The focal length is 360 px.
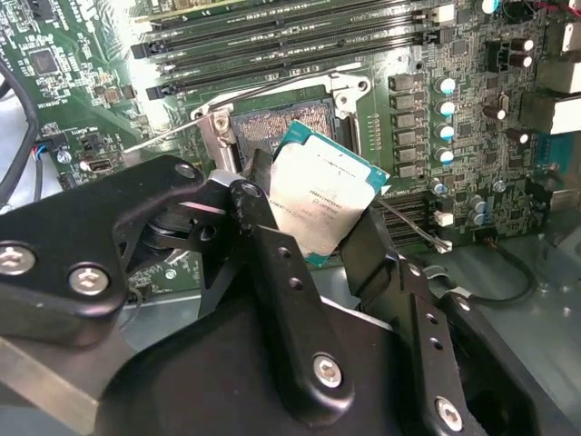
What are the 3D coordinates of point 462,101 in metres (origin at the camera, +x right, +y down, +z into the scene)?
(0.100, -0.066, 0.206)

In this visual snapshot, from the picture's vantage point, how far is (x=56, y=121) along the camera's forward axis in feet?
0.68

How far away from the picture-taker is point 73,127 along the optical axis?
0.687ft

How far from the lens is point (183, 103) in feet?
0.67

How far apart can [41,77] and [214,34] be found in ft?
0.33

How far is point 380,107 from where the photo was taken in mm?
207

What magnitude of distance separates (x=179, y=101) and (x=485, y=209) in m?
0.20

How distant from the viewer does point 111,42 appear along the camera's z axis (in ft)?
0.62

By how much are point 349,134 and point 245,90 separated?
65mm

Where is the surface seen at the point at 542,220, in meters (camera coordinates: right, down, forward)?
(0.170, 0.003, 0.239)

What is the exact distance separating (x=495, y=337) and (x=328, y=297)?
0.14 metres

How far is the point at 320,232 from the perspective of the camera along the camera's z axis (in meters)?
0.16

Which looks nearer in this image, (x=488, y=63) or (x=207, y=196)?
(x=207, y=196)

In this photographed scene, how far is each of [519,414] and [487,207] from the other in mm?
180

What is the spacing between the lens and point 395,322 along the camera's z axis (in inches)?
3.94

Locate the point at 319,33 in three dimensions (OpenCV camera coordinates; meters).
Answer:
(0.016, -0.095, 0.187)

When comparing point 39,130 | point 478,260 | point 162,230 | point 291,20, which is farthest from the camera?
point 478,260

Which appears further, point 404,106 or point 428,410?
point 404,106

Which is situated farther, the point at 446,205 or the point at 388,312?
the point at 446,205

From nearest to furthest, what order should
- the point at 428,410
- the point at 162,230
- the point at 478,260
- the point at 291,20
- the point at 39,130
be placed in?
the point at 428,410
the point at 162,230
the point at 291,20
the point at 39,130
the point at 478,260

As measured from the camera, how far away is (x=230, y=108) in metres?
0.20

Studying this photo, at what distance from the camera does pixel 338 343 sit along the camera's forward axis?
7.1 cm
